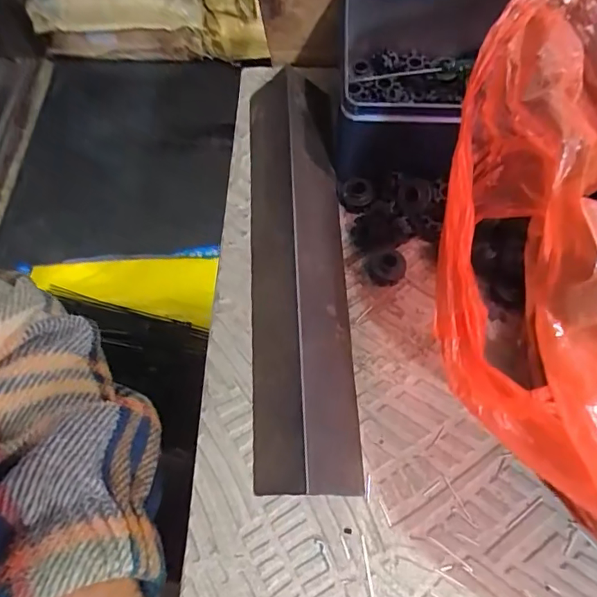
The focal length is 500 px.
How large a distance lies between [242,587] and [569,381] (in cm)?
16.0

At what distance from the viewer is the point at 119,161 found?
1.547 metres

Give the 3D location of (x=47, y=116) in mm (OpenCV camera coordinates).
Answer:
(-785, -571, 1562)

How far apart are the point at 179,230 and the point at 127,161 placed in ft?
0.935

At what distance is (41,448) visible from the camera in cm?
21.9

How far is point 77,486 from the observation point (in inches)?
8.81

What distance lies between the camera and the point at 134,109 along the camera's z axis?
5.145ft

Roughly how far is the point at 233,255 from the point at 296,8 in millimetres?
157

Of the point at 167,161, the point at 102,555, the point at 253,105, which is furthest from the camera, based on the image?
the point at 167,161

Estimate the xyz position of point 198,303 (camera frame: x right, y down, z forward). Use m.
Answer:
(-0.228, 0.010, 1.137)

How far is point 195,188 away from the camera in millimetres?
1472

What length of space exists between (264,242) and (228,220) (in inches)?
1.10

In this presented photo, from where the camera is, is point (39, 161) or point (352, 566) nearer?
point (352, 566)

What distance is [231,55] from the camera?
157.2 centimetres

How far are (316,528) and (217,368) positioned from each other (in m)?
0.089

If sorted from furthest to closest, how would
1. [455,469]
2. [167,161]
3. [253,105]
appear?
1. [167,161]
2. [253,105]
3. [455,469]

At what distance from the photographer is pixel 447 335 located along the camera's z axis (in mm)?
190

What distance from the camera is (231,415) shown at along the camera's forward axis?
0.244 meters

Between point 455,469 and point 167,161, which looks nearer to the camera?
point 455,469

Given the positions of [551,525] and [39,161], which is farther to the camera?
[39,161]

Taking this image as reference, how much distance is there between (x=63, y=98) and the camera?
5.181ft

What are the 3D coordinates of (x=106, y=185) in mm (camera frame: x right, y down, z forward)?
(-593, -349, 1541)

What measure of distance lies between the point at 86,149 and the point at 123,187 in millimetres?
179
